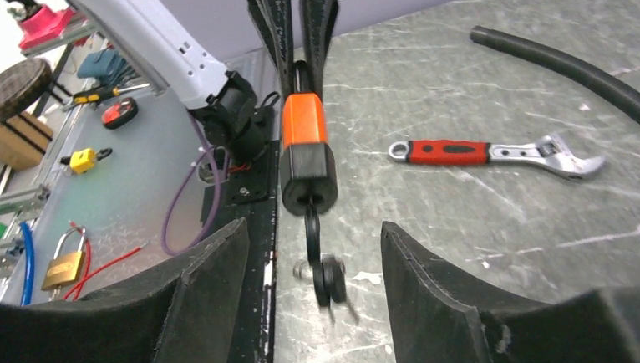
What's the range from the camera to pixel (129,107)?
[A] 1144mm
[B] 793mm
[B] 793mm
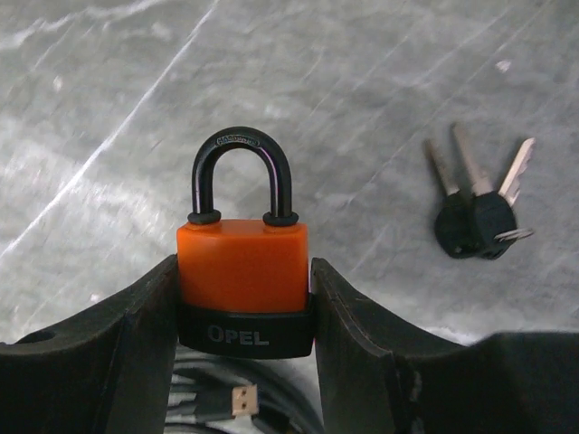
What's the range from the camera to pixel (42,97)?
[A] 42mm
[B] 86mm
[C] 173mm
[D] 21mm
[C] 173mm
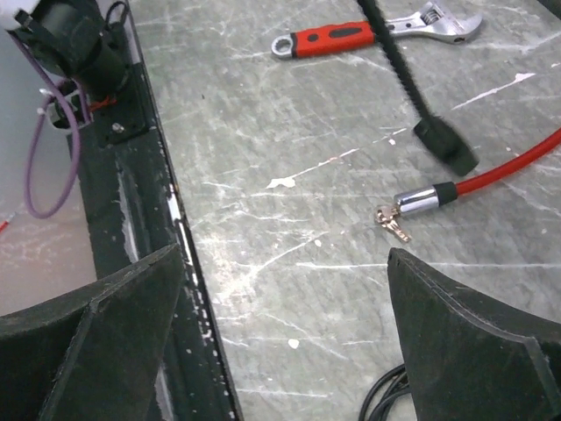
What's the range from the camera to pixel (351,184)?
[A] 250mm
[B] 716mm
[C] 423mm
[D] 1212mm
[C] 423mm
